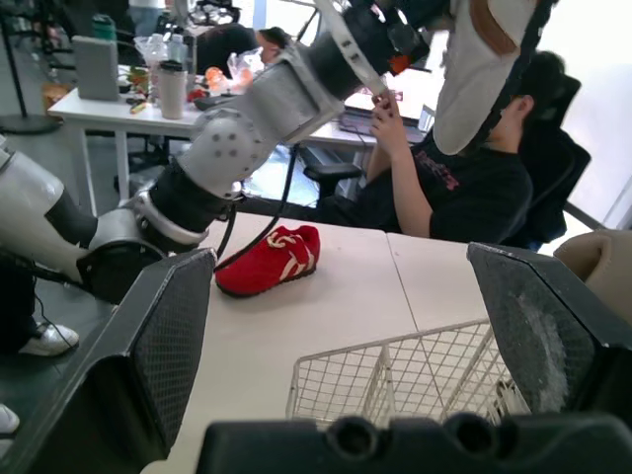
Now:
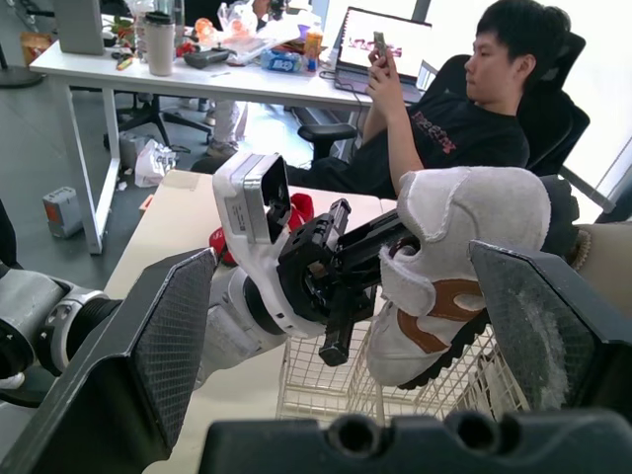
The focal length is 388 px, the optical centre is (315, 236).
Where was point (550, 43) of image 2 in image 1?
[546, 85]
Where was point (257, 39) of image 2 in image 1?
hidden
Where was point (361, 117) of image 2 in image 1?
[366, 157]
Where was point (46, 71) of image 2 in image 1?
[64, 115]
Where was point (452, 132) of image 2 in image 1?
[455, 170]
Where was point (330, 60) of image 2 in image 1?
hidden
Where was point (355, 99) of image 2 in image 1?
[359, 139]
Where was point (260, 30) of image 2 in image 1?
hidden
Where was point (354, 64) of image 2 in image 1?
[357, 108]
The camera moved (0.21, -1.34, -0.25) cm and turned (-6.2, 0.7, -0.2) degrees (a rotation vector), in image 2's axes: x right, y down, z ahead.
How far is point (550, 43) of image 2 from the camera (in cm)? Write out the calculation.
In image 1: (546, 85)
Lens distortion: small
With the camera's turn undone = (546, 85) rotated by (6.2, -0.7, 0.2) degrees = (552, 37)
Parallax in y = 37 - 43 = -6 px, too small to triangulate
Estimated depth ≈ 87.6 cm
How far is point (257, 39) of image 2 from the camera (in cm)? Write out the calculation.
In image 1: hidden, so can't triangulate
Estimated depth ≈ 135.1 cm
